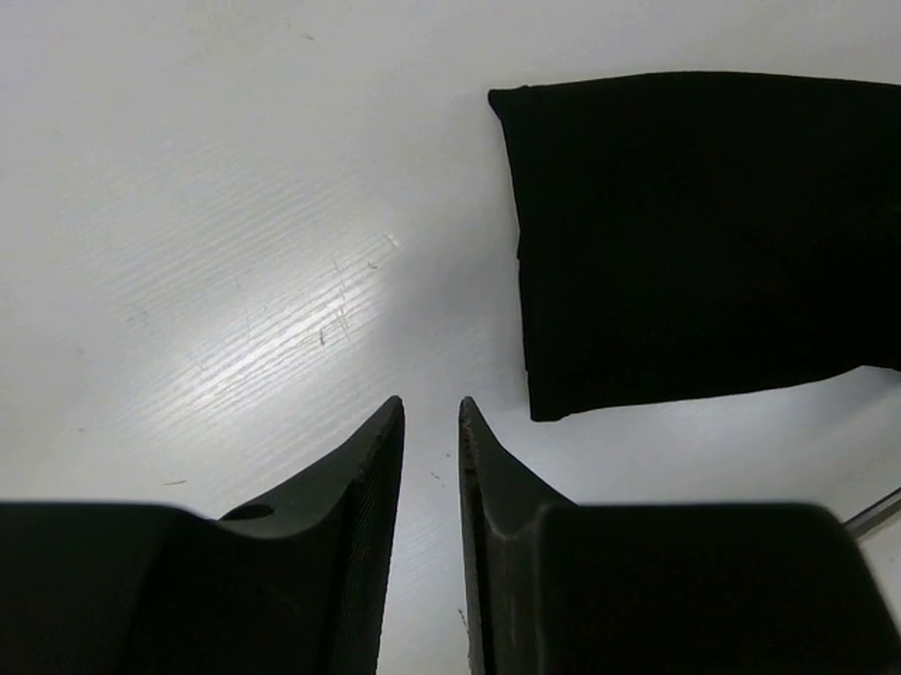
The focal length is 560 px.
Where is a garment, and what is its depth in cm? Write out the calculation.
Location: (711, 214)
Edge pixels: (691, 72), (735, 393)
Size in the image = sqrt((735 - 691)^2 + (393 - 72)^2) = 324 px
Actual size ≈ 18.7 cm
Depth = focal length * actual size / size in the image = 560 * 18.7 / 324 = 32.3 cm
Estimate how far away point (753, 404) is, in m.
0.34
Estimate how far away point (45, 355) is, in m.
0.29
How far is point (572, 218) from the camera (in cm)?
30.7
